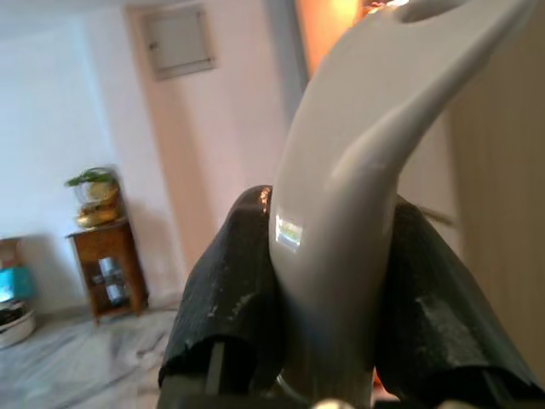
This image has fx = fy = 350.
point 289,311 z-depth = 6 centimeters
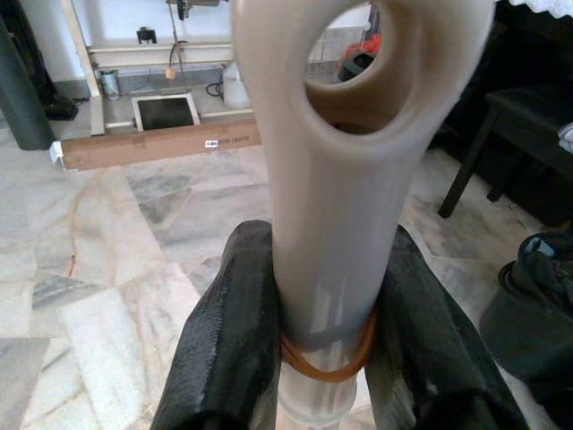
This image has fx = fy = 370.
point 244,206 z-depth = 121 centimeters
